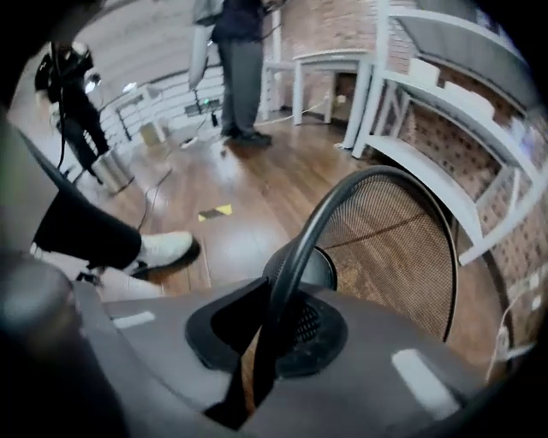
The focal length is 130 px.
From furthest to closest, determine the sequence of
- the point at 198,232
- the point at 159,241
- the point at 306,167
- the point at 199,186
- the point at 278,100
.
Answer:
the point at 278,100
the point at 306,167
the point at 199,186
the point at 198,232
the point at 159,241

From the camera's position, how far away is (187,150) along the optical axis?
943 mm

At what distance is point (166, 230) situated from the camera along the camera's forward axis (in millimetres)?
420

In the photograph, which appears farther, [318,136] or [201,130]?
[201,130]

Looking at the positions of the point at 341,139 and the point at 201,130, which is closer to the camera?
the point at 341,139

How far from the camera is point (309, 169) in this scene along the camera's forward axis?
655 millimetres

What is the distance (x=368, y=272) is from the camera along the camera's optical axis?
1.039 ft

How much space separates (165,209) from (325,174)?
2.618 ft

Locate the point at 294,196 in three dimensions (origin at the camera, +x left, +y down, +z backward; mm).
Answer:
(-84, -87, -522)

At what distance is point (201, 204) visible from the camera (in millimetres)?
503

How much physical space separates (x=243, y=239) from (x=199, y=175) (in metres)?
0.51

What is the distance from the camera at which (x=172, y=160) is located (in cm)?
83.7

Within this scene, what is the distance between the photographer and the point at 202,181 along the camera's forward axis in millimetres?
610

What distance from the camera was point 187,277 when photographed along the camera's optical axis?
313 mm

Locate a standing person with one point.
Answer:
(238, 59)

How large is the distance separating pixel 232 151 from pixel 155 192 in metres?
0.56

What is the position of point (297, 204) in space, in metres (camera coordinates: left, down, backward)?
(-0.089, -0.052, -0.492)

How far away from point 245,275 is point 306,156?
73.9 cm
